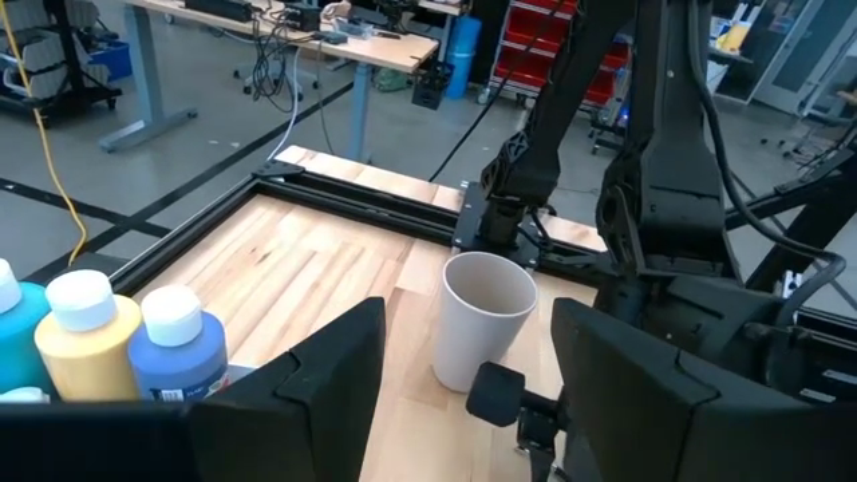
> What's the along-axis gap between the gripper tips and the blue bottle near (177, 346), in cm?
10.6 cm more.
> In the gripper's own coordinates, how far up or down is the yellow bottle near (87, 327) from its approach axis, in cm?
It's 6.6 cm down.
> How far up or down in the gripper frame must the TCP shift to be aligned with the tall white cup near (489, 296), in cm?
Shift 13.0 cm down.
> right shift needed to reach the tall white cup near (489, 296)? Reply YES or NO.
YES
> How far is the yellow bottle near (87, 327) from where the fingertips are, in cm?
Estimated at 23.3 cm.
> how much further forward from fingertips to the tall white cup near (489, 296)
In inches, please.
About 10.7 in.
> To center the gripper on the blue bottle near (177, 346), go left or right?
Left!
